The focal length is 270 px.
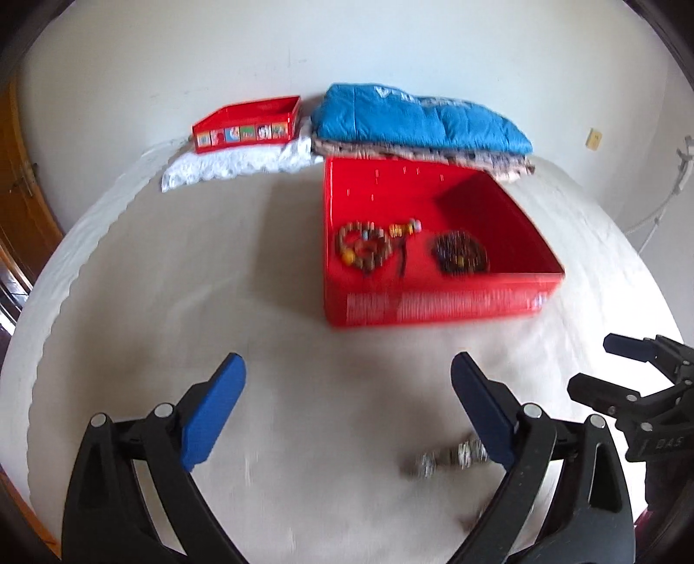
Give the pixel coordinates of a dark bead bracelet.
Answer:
(460,256)

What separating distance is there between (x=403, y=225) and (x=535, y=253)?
6.86 inches

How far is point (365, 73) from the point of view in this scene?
549mm

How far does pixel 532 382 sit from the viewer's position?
205 millimetres

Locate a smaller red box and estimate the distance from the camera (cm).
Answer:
(247, 126), 44.1 cm

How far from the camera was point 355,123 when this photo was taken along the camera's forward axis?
424 mm

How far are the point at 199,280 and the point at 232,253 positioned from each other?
0.173 ft

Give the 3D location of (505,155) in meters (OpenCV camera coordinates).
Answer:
(0.349, -0.288, 0.468)

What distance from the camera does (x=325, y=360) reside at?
0.724 ft

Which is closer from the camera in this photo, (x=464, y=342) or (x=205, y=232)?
(x=464, y=342)

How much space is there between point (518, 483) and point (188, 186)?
21.97 inches

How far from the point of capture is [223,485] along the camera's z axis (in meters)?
0.143

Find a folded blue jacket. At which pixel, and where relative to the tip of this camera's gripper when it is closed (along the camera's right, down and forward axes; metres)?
(417, 122), offset (0.130, -0.344, 0.295)

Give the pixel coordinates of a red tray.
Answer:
(434, 304)

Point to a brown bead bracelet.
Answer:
(365, 247)

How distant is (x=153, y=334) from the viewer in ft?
0.723

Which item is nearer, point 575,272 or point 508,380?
point 508,380

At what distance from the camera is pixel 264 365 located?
0.214 metres

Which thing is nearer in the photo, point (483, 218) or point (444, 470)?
point (444, 470)

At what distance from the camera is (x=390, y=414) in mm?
192

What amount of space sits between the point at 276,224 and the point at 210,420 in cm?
29.2

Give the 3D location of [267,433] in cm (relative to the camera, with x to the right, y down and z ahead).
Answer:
(-6.2, 11.4, 17.6)
